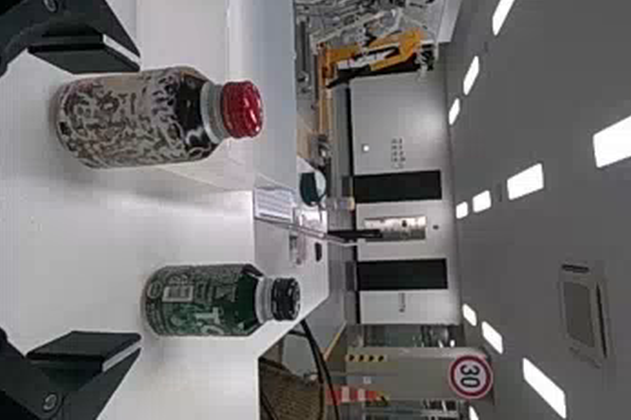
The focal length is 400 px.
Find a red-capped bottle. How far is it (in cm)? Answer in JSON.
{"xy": [137, 117], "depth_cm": 23.6}
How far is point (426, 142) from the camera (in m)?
7.460
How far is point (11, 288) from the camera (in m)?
0.215
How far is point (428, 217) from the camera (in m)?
7.425
